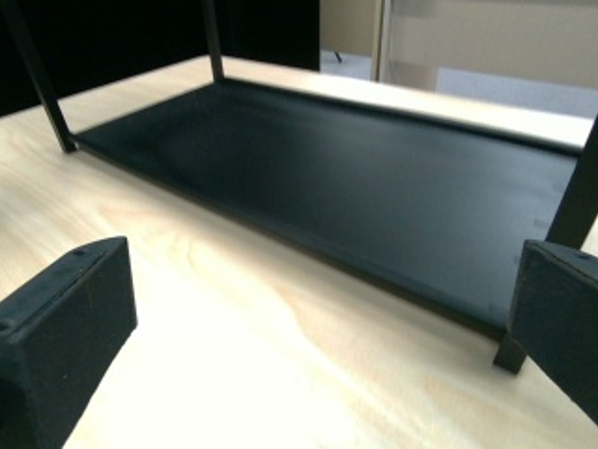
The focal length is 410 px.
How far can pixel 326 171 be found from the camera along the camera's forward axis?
1.191 feet

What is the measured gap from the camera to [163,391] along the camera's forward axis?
0.207 metres

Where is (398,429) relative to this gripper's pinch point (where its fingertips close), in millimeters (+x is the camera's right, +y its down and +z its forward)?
(43, 90, 81)

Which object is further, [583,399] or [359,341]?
[359,341]

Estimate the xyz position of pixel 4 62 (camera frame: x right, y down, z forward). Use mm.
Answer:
(-673, -370, 893)

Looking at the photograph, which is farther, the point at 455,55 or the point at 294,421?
the point at 455,55

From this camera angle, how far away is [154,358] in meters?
0.222

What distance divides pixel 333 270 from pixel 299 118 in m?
0.236

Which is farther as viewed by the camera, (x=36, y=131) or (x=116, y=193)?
(x=36, y=131)

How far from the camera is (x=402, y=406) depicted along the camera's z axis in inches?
7.97

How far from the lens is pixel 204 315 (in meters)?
0.251

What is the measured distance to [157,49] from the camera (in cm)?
106.7

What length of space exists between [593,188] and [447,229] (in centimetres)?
13.3

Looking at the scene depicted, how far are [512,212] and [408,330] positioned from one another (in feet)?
0.419

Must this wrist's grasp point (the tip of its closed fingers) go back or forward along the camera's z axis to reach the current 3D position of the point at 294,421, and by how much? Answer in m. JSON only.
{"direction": "forward", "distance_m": 0.084}

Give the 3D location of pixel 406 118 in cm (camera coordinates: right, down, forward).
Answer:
(11.4, -11.3, 43.8)

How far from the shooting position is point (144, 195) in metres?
0.359

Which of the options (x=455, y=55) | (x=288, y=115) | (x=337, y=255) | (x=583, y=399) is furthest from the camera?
(x=455, y=55)

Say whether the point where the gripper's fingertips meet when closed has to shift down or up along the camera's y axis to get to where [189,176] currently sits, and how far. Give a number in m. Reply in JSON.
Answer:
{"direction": "up", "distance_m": 0.049}

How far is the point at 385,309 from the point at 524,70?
4.308ft

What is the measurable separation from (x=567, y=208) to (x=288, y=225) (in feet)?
0.580

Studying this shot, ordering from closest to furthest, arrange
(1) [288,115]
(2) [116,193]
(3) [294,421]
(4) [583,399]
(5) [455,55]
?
(4) [583,399] < (3) [294,421] < (2) [116,193] < (1) [288,115] < (5) [455,55]

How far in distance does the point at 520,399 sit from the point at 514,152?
239 millimetres

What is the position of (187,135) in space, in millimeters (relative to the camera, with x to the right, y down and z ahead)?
(-120, -95, 431)

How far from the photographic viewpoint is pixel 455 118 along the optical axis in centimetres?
42.4

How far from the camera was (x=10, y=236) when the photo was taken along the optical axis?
11.82 inches

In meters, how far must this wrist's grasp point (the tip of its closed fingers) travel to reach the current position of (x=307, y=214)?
0.200
